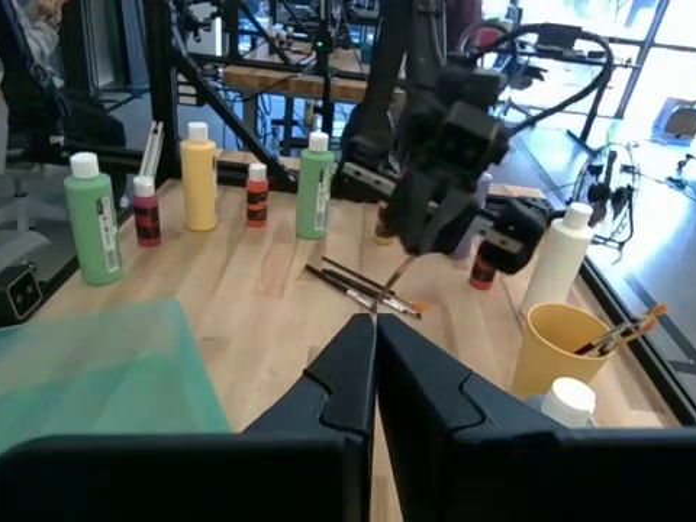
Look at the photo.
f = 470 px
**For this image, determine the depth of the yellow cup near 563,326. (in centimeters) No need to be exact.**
approximately 48cm

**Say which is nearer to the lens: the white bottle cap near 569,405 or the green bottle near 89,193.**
the white bottle cap

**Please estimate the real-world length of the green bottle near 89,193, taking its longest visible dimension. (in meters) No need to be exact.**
approximately 0.16m

